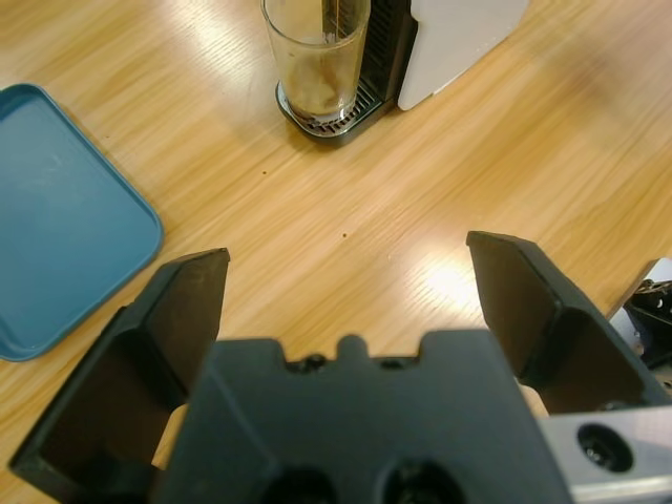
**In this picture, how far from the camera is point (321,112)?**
It's about 267 mm away.

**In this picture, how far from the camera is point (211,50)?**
It's about 321 mm away.

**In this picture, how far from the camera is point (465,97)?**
It's about 324 mm away.

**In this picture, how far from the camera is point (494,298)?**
It's about 102 mm away.

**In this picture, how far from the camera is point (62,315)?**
It's about 262 mm away.

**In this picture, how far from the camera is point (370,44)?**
It's about 253 mm away.

